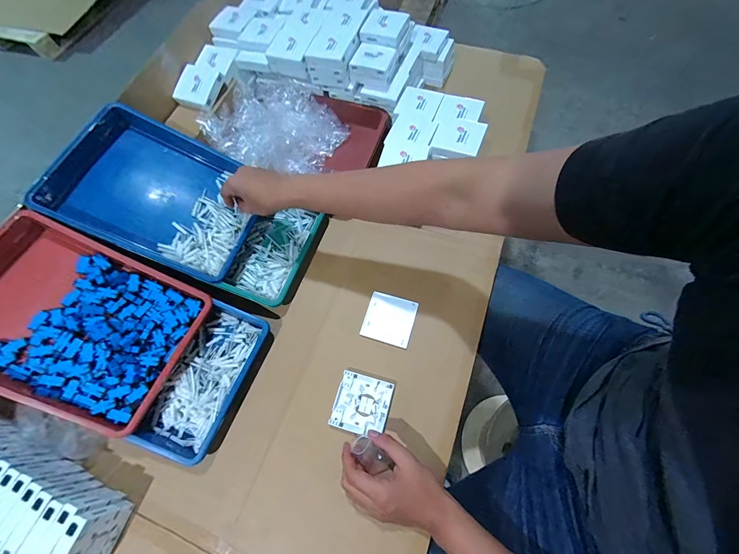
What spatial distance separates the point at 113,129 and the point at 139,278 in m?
0.279

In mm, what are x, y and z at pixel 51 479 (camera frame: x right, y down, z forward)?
(-456, 290, 447)

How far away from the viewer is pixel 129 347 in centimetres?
49.3

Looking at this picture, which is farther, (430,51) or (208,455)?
(430,51)

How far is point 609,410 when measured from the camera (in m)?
0.361

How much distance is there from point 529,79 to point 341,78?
1.719 feet

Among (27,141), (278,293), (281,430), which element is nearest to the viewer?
(281,430)

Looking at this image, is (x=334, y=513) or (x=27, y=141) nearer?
(x=334, y=513)

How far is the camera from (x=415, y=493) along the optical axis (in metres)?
0.410

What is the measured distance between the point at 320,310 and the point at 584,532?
47.6 centimetres

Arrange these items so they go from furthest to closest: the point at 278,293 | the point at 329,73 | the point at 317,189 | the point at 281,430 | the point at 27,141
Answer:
the point at 27,141
the point at 329,73
the point at 278,293
the point at 281,430
the point at 317,189

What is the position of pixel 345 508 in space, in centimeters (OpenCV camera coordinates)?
(-3.7, 35.9, 48.4)

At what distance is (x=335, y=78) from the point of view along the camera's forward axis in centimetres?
67.0

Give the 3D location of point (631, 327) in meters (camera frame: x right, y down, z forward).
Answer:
(0.398, 0.076, 0.475)

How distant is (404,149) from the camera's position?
0.596m

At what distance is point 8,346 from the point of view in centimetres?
45.8

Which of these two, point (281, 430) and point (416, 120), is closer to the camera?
point (281, 430)

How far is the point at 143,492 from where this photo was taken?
49.0 cm

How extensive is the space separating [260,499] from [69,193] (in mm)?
582

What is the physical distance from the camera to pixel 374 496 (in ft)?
1.343

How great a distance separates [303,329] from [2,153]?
8.197 feet

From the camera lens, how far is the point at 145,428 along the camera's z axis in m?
0.490

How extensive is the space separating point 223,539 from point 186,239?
47.8 cm
